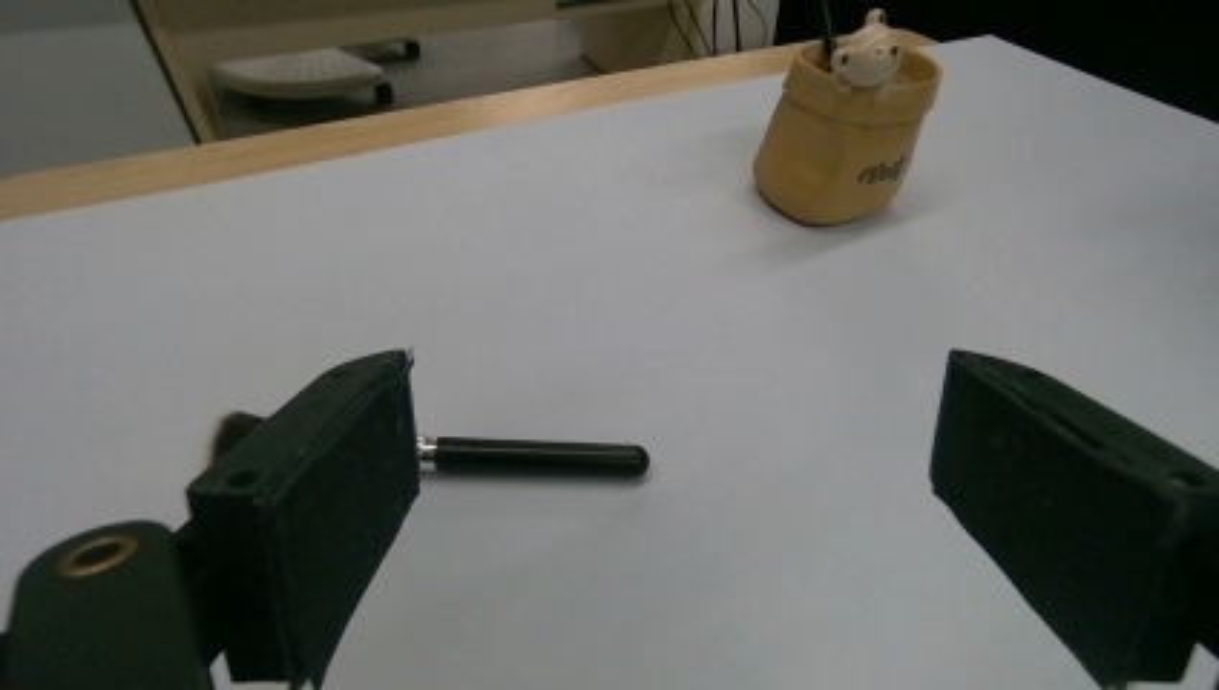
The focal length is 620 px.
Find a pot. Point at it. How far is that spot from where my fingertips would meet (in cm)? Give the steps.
Where the fingertips would meet: at (667, 380), depth ≈ 11.2 cm
Pot: at (846, 142), depth ≈ 30.8 cm
Forward = object depth - fingertip depth = 30.8 - 11.2 = 19.6 cm
Right of the fingertips ≈ 10.8 cm
Down from the fingertips ≈ -10.6 cm
Total distance = √(forward² + right² + down²) = √(19.6² + 10.8² + (-10.6)²) = 24.8 cm
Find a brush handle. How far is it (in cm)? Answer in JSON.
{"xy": [539, 461], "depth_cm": 21.7}
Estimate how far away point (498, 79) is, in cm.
190.2
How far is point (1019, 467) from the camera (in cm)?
7.8
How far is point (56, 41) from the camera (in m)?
1.023
